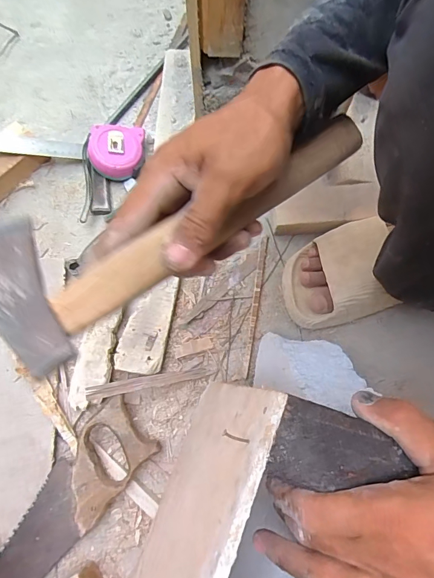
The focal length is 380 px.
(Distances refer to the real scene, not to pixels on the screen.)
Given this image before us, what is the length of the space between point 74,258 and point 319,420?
0.424m

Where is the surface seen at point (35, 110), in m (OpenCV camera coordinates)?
(-0.299, -0.293, 0.619)

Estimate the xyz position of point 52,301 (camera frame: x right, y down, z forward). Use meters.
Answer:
(-0.093, 0.008, 0.212)

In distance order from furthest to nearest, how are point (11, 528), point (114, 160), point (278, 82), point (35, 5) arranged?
point (35, 5)
point (114, 160)
point (11, 528)
point (278, 82)

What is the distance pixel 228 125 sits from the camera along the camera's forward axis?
21.9 centimetres

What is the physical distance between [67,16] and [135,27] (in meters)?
0.128

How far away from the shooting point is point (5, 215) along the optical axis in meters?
0.556

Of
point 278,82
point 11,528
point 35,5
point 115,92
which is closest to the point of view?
point 278,82

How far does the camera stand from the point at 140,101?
620 mm

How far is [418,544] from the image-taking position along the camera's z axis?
0.593ft

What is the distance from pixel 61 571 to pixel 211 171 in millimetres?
479

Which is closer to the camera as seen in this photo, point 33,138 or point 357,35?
point 357,35

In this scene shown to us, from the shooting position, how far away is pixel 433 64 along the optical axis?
0.154 metres

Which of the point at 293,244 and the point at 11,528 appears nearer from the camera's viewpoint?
the point at 11,528

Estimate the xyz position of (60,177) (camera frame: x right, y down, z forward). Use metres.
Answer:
(-0.243, -0.173, 0.582)

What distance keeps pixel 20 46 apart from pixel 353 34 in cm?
66.4

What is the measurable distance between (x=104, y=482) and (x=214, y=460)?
0.219 meters

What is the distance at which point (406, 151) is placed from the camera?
0.193m

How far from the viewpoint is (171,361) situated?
1.618 feet

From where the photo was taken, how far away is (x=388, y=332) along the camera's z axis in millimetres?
516

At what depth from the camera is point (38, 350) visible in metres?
0.198

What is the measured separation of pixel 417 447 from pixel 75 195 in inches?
21.39

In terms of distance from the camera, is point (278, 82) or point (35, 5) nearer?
point (278, 82)
